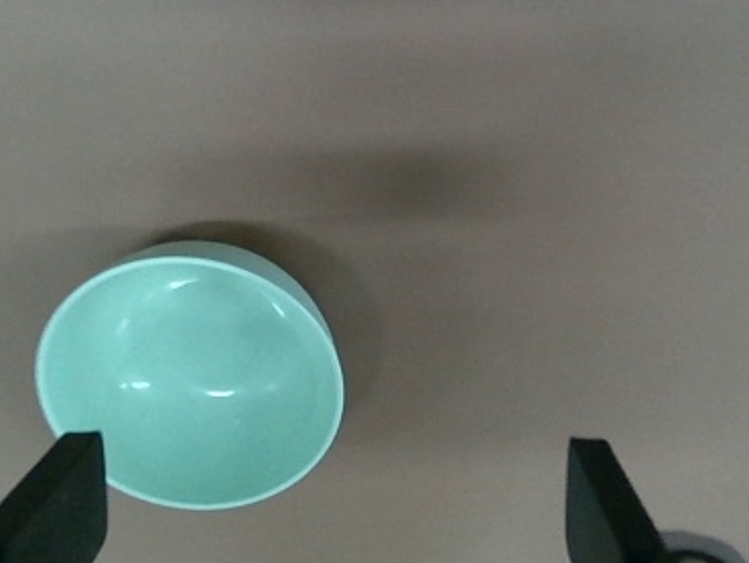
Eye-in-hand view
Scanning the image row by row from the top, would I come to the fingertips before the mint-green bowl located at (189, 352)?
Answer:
no
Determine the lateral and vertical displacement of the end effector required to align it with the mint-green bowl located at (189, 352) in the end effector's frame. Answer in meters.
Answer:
left by 0.091 meters, then down by 0.060 meters
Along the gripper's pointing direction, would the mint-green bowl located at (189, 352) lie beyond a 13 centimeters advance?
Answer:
yes
